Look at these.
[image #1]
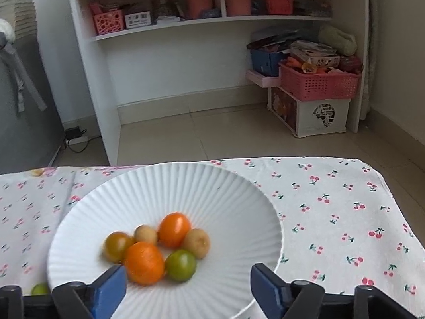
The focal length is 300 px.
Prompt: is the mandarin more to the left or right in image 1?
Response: left

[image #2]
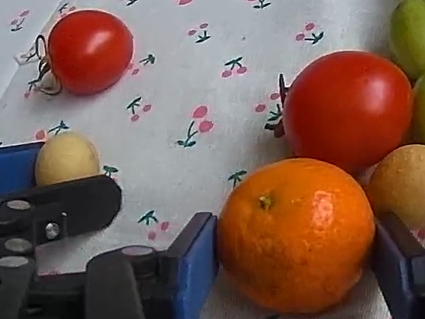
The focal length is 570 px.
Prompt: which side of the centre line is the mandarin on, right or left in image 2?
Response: right

